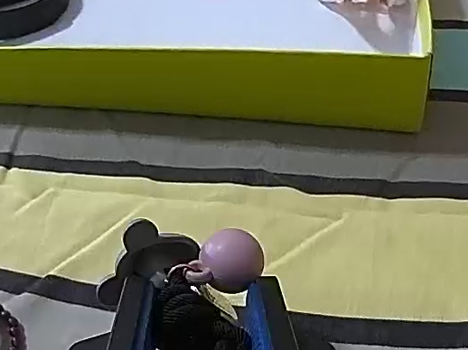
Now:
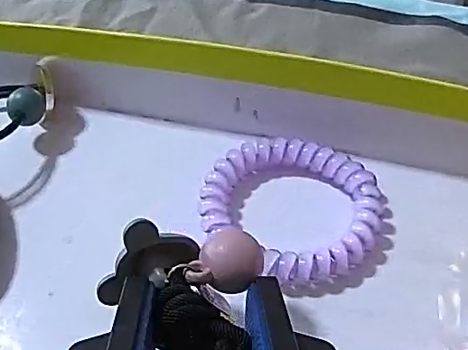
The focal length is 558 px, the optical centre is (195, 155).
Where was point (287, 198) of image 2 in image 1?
out of view
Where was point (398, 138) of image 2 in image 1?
out of view
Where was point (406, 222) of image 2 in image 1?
out of view
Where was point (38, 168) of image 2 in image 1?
out of view
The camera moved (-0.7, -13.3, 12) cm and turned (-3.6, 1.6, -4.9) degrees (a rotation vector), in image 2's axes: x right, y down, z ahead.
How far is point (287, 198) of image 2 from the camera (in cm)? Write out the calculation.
In image 1: out of view, so can't triangulate
Depth ≈ 16.6 cm
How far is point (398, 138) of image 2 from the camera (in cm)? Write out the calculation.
In image 1: out of view, so can't triangulate
Depth ≈ 16.4 cm
